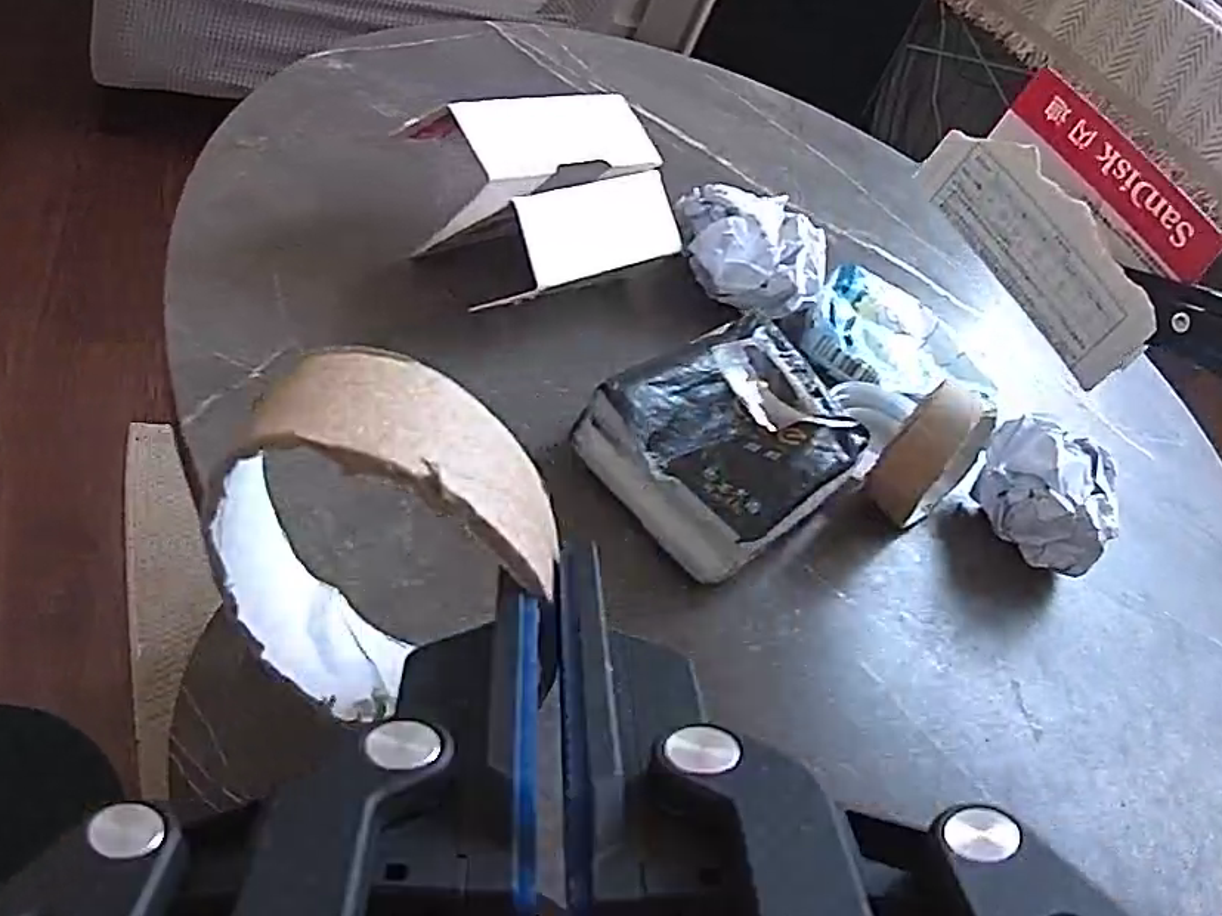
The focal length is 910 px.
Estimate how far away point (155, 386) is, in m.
0.853
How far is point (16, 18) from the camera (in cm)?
129.0
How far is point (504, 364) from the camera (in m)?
0.250
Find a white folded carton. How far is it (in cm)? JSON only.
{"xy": [554, 209], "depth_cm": 24.6}
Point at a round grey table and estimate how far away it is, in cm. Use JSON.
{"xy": [924, 689], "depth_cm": 20.8}
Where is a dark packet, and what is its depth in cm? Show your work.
Position in the image: (724, 460)
Opposite edges: (651, 361), (791, 529)
Apparent size = √((791 − 651)² + (529 − 361)²) = 219 px
True size ≈ 5.5 cm
Distance from the camera = focal length × true size ÷ apparent size = 910 × 5.5 ÷ 219 = 22.9 cm
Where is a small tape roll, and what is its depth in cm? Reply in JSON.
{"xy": [924, 452], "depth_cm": 23.3}
